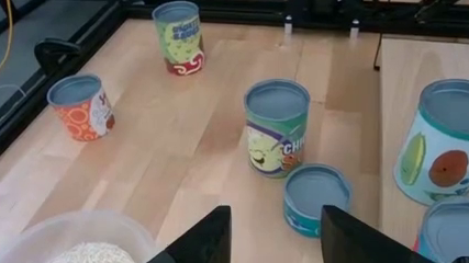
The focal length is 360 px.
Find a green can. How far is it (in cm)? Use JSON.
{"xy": [277, 126], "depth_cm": 33.3}
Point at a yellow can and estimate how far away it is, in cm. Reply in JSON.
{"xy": [177, 35], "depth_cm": 48.3}
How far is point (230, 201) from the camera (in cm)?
37.3
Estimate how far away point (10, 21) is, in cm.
232.5
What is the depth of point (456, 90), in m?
0.279
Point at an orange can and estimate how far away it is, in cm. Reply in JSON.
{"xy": [82, 106], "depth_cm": 41.3}
